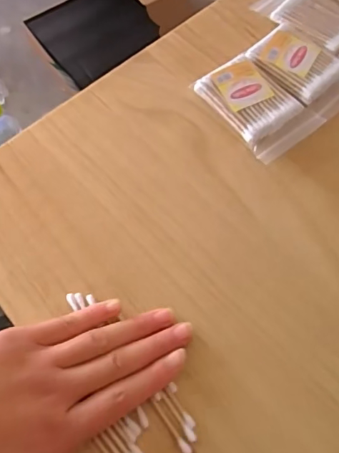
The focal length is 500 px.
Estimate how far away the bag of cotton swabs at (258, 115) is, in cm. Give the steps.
Edge pixels: (220, 66), (295, 144)
Actual span ≈ 8.9 cm
Span in the image = √((295 - 220)² + (144 - 66)²) = 108 px
Depth = focal length × actual span / span in the image = 500 × 8.9 / 108 = 41.2 cm
